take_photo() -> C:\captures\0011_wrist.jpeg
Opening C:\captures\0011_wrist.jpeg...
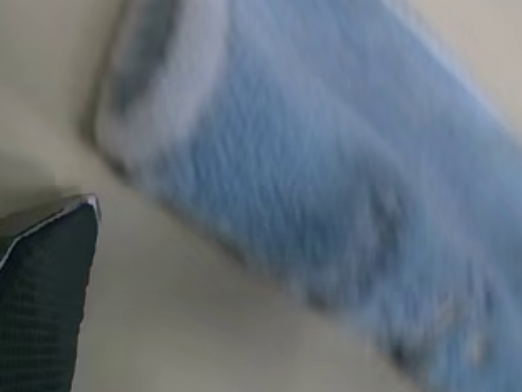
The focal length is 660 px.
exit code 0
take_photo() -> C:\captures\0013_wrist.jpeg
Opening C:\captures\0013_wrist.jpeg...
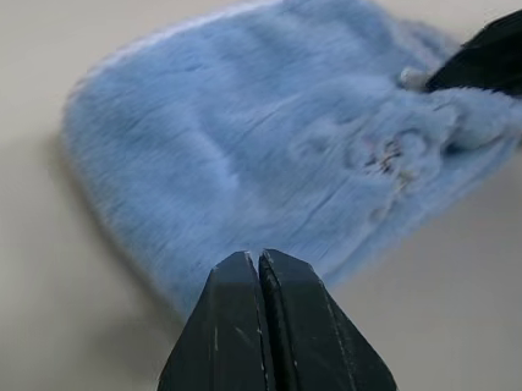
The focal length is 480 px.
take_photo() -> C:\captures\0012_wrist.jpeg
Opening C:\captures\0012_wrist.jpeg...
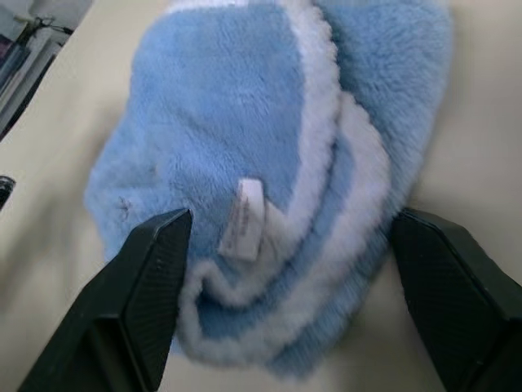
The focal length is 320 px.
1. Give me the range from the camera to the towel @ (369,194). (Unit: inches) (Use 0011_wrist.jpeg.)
5.2 inches
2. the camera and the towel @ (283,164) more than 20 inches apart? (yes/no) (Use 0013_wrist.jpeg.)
No
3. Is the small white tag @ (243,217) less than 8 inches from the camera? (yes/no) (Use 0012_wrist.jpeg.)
Yes
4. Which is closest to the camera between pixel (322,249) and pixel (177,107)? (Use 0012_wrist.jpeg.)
Pixel (322,249)
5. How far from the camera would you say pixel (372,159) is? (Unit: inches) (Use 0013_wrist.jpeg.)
6.1 inches
